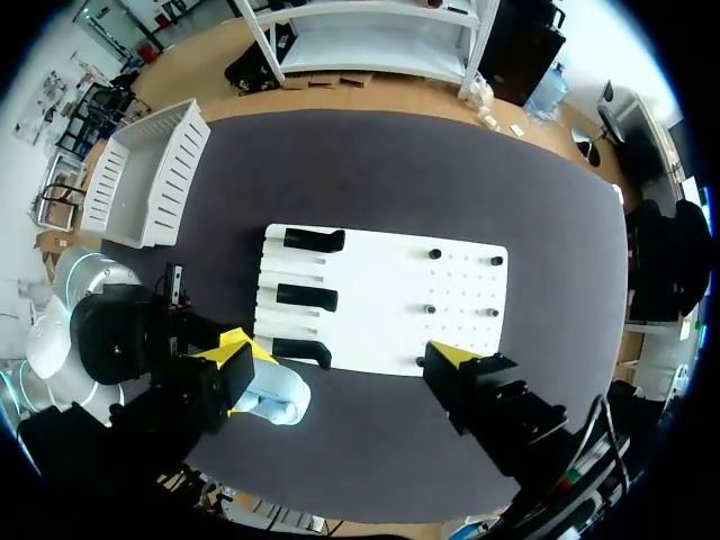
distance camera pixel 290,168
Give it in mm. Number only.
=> 294
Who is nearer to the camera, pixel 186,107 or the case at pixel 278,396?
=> case at pixel 278,396
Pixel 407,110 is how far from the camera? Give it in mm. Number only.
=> 1079
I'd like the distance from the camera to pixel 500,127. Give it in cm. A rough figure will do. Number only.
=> 100
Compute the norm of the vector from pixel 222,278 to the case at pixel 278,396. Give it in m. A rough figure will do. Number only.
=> 0.23
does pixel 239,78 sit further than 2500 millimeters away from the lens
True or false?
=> False
